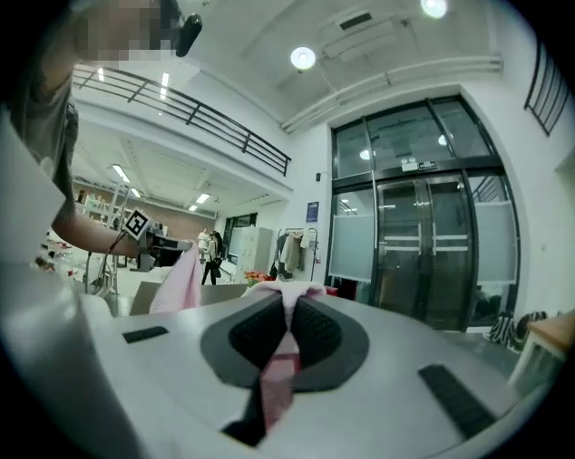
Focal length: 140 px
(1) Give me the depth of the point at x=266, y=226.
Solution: Close to 156.6 in.
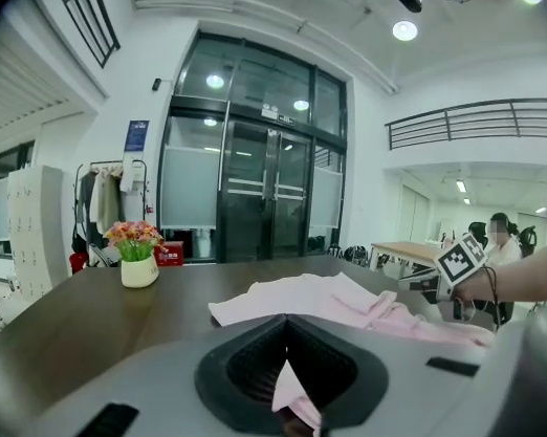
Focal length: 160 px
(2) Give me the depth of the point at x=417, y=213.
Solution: Close to 187.1 in.
